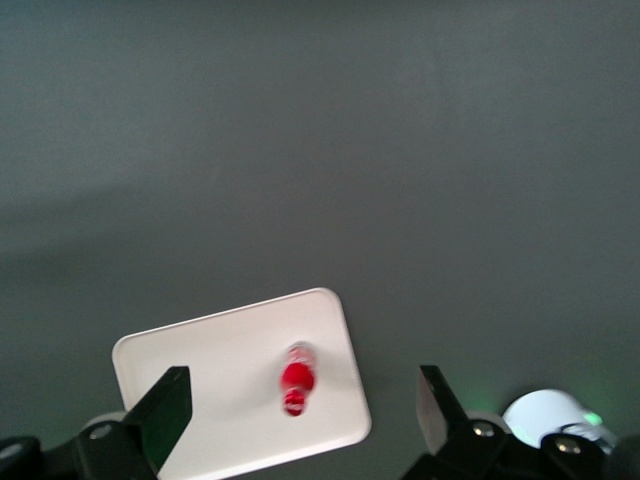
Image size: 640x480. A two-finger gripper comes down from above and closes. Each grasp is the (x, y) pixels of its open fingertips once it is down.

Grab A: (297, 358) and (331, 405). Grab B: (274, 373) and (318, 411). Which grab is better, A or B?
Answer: B

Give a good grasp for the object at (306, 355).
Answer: [[276, 390], [317, 391]]

